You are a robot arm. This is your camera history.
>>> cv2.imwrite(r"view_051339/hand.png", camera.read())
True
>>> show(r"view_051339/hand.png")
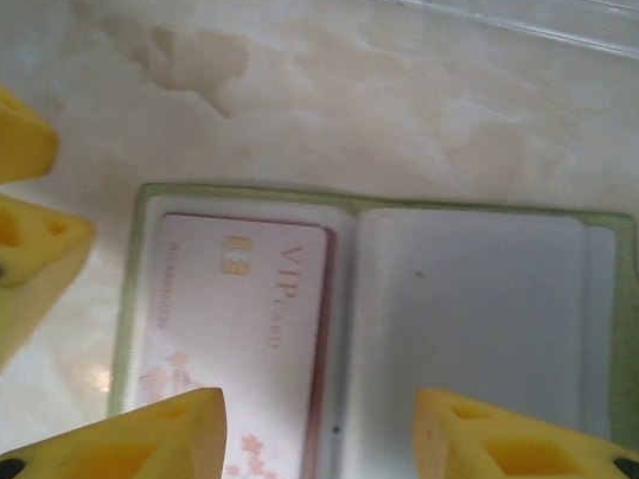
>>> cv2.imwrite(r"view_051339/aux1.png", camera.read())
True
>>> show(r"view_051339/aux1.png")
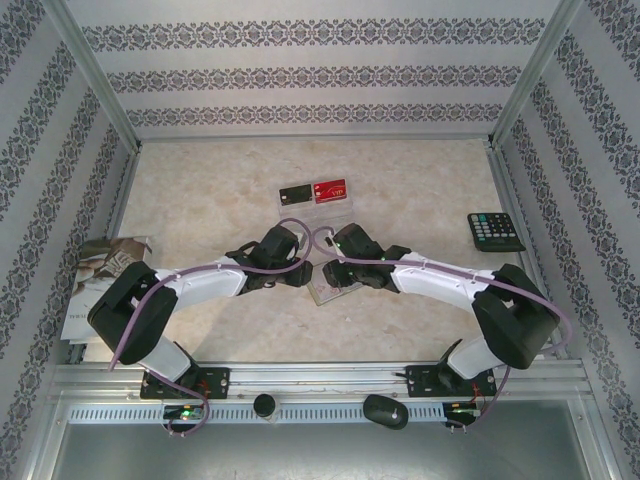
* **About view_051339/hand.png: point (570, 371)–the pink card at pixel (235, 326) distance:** 101 mm
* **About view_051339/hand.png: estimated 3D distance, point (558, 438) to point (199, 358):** 105 mm
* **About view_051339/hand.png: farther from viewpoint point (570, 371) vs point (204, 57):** point (204, 57)
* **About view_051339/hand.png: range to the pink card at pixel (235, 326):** 143 mm
